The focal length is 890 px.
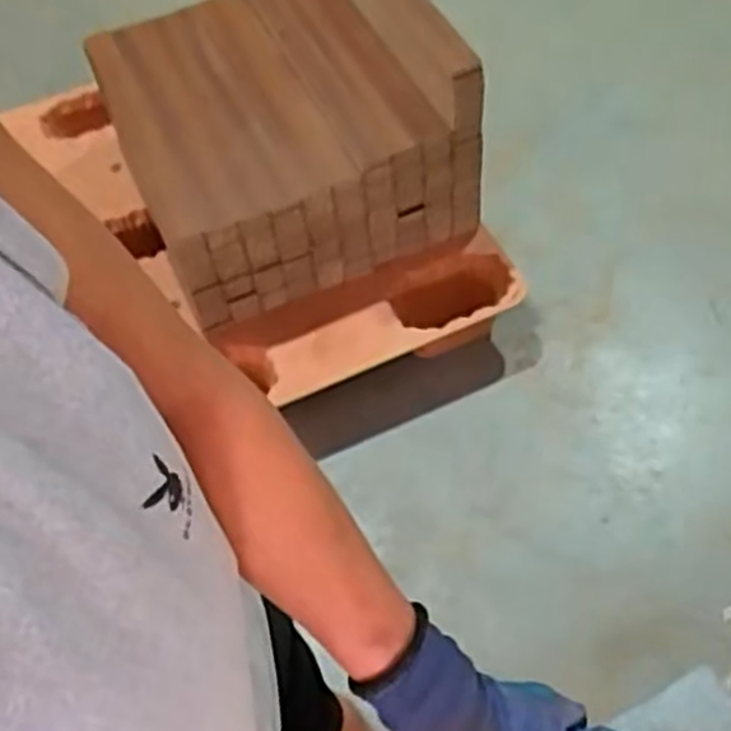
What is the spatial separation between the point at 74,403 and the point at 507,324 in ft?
5.214

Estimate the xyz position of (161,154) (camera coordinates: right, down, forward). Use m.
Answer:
(-0.376, -0.389, 1.641)

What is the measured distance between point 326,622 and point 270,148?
1258 mm

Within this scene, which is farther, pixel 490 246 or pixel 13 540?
pixel 490 246

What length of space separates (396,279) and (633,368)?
0.506 m

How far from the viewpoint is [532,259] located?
2.034m

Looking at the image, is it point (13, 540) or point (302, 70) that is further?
point (302, 70)

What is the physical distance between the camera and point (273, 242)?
1.552 meters

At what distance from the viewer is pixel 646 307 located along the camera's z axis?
73.79 inches

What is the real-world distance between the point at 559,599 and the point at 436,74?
91.1 cm

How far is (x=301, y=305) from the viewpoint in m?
1.675

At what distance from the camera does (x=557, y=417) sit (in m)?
1.708

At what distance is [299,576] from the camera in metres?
0.458

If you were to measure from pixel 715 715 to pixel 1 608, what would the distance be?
525 mm

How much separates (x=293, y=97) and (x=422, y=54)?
26.6cm

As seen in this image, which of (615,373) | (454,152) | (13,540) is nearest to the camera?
(13,540)

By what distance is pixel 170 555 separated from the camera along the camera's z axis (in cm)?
32.4

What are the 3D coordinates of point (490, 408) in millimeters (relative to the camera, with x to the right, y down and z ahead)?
(244, 83, 1736)

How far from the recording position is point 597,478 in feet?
5.362

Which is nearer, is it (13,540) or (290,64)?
(13,540)

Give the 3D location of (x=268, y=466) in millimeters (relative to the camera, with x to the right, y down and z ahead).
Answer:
(-49, 51, 448)

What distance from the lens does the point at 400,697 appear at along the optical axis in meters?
0.473

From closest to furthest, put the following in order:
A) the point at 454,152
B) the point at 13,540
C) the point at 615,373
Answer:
the point at 13,540 → the point at 454,152 → the point at 615,373
